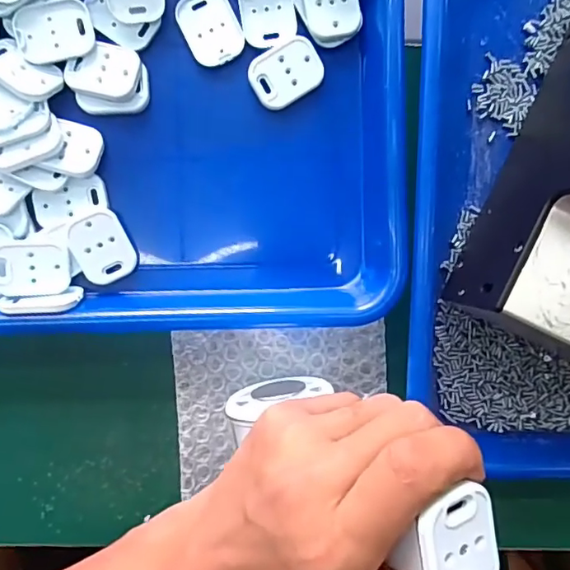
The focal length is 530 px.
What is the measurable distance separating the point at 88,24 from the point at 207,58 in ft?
0.21

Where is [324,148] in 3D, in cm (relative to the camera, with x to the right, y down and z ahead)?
(2.3, -7.8, 30.6)

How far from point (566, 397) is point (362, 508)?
7.86 inches

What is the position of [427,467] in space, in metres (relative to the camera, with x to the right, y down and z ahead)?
(0.045, 0.057, 0.168)

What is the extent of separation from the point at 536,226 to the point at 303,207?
0.13 metres

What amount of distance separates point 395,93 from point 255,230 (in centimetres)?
10.6

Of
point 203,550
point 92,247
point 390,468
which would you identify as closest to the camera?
point 390,468

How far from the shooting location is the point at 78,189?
29.6 cm

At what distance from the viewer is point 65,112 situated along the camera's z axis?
0.29 m

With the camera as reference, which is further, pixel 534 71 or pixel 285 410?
pixel 534 71

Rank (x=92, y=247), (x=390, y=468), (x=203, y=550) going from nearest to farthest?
(x=390, y=468)
(x=203, y=550)
(x=92, y=247)

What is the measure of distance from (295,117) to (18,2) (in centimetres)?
15.5

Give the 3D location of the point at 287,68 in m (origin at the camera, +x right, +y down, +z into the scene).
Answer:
(0.002, -0.119, 0.293)

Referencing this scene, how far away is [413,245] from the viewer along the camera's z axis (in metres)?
0.29

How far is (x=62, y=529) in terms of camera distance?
0.32m

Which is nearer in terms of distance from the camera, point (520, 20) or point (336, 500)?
point (336, 500)

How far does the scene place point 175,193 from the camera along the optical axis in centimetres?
30.4

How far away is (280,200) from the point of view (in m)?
0.31

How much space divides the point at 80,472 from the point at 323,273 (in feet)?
0.61

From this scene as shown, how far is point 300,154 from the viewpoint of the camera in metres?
0.31

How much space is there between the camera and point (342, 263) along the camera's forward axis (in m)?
0.31

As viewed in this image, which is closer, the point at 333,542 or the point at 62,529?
the point at 333,542

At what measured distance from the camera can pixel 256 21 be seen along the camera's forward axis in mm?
296
